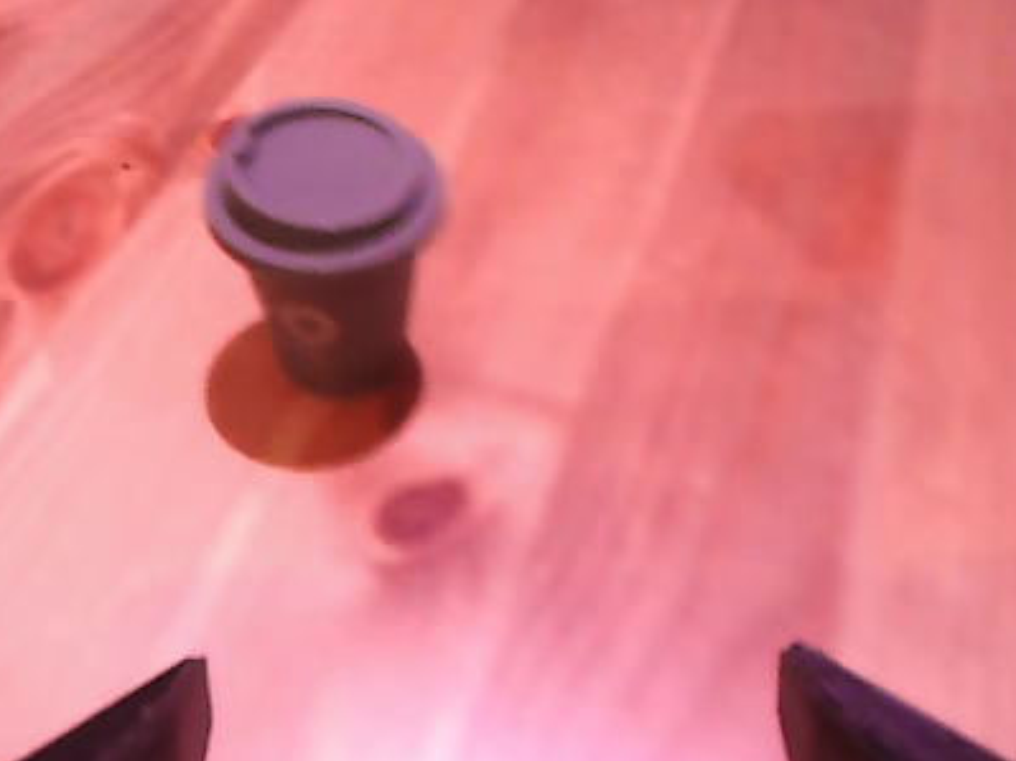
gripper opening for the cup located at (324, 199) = 3 cm
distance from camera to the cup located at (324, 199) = 17 cm
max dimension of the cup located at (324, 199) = 5 cm
